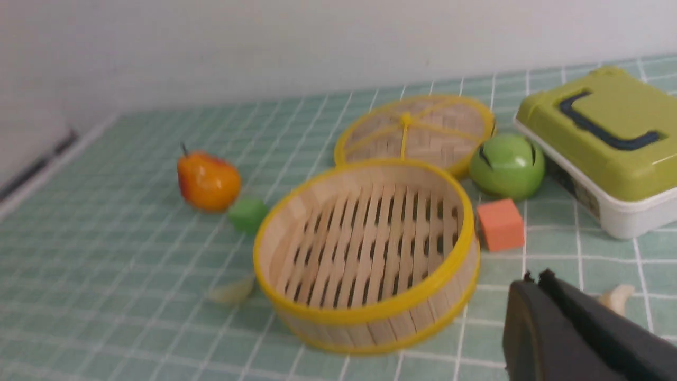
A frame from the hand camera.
1. Say the depth of the point at (x=325, y=38). No need to be exact. Tell me briefly.
Approximately 0.81 meters.
2. I'm trying to tell which is farther from the camera, the steamer @ (x=369, y=322) or the point at (x=326, y=158). Answer in a sentence.
The point at (x=326, y=158) is the more distant one.
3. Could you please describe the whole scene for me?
A round wooden steamer sits on a tiled surface, with its lid lying behind it. Around it are a green rounded vegetable-like item, an orange pear-shaped item, small coloured blocks and a couple of small pale items. A green and white container is on the right, and part of a dark gripper shows at the lower right.
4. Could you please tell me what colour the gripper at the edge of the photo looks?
Dark, nearly black
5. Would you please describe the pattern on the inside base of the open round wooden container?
It has parallel slats separated by dark gaps.
6. Find the depth of the dumpling @ (x=615, y=297). No need to be exact. Answer in a sentence.
The depth is 0.39 meters.
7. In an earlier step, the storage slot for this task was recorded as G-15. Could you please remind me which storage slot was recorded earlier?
Slot G-15
8. Work out how far the point at (x=606, y=217) is from the camera's viewpoint. No need to be exact. Tell me briefly.
Estimated at 0.44 meters.
